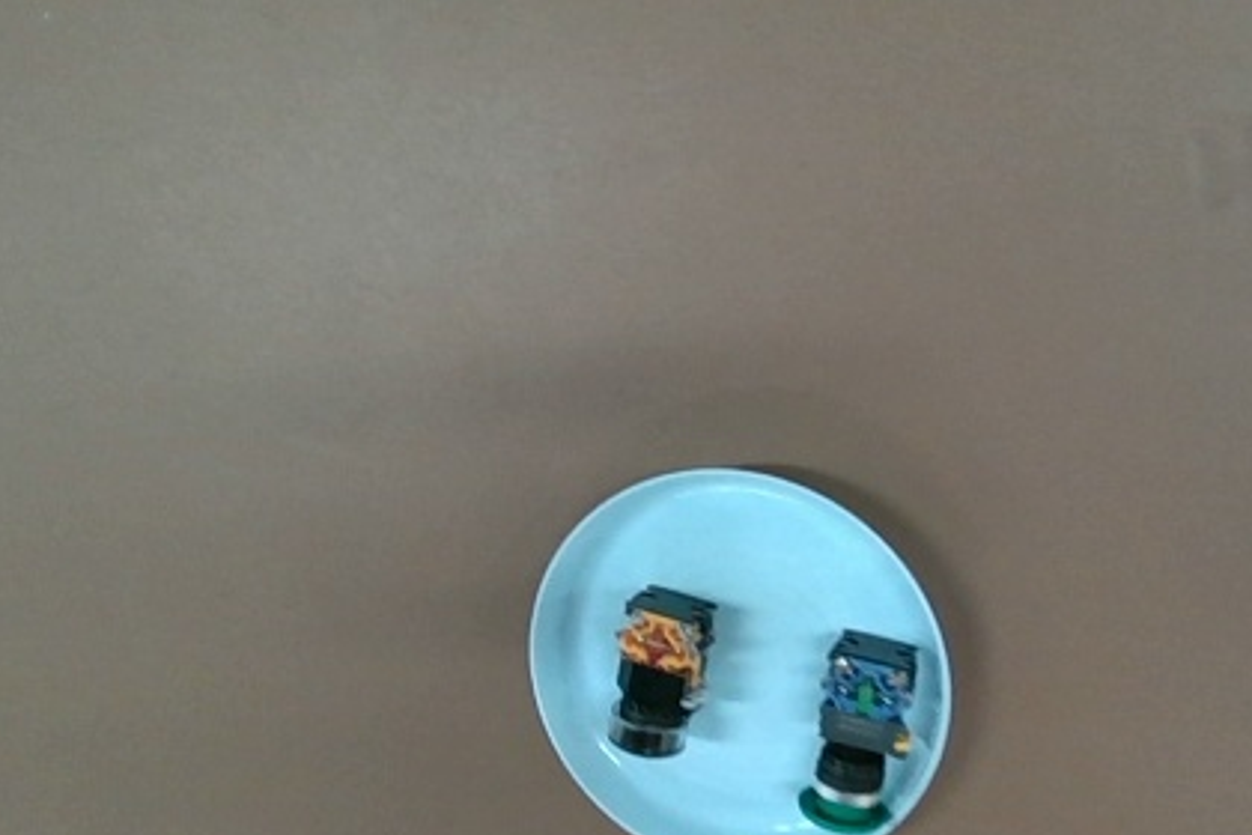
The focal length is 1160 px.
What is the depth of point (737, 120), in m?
0.449
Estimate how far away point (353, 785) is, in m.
0.587
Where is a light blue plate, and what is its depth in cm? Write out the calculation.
Location: (794, 574)
Endpoints: (532, 672), (949, 672)
Size in pixels = 949 - 532 = 417 px
Physical size ≈ 18.4 cm
Depth = focal length · physical size / size in pixels = 1160 · 18.4 / 417 = 51.2 cm
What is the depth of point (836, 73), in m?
0.435
